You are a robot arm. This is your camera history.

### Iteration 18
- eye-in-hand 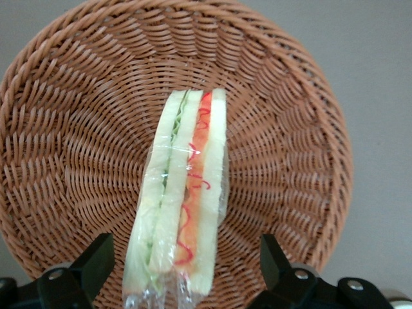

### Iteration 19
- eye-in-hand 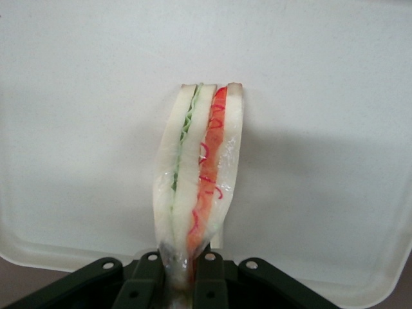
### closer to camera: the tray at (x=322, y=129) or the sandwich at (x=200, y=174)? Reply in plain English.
Looking at the tray at (x=322, y=129) and the sandwich at (x=200, y=174), what sits nearer the lens is the sandwich.

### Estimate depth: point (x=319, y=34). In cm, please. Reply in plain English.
Point (x=319, y=34) sits 18.0 cm from the camera.

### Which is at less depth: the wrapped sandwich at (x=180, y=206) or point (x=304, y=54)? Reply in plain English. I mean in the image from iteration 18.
Depth-wise, of the wrapped sandwich at (x=180, y=206) and point (x=304, y=54), the nearer is the wrapped sandwich at (x=180, y=206).

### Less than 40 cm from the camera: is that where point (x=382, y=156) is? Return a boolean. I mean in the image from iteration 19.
true

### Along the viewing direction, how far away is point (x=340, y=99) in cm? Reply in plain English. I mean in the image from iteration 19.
The estimated depth of point (x=340, y=99) from the camera is 19.2 cm.

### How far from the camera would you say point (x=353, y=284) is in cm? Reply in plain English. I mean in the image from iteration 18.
From where the picture was taken, point (x=353, y=284) is about 9.5 cm away.

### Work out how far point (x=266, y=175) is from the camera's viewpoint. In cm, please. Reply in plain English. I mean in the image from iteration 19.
The distance between the lens and point (x=266, y=175) is 21.2 cm.

